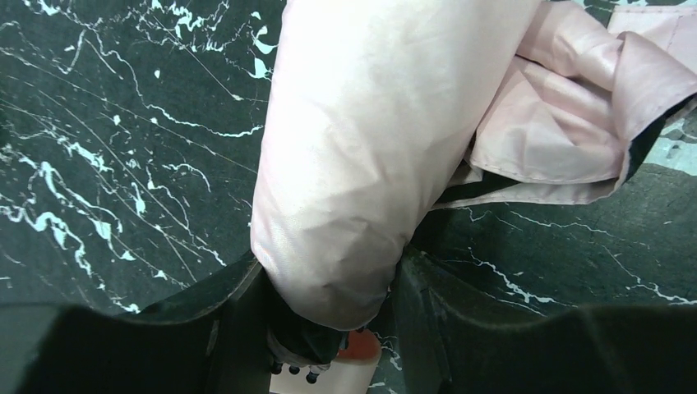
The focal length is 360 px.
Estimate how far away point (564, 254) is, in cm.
12.5
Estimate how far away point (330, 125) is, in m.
0.096
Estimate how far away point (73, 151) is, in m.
0.252
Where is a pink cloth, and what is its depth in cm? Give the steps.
Position in the image: (398, 77)
Endpoints: (260, 164), (627, 164)
Size in pixels = 627 - 260 = 367 px
Actual size ≈ 9.9 cm
Distance from the camera = focal length × actual size / size in pixels = 360 × 9.9 / 367 = 9.7 cm
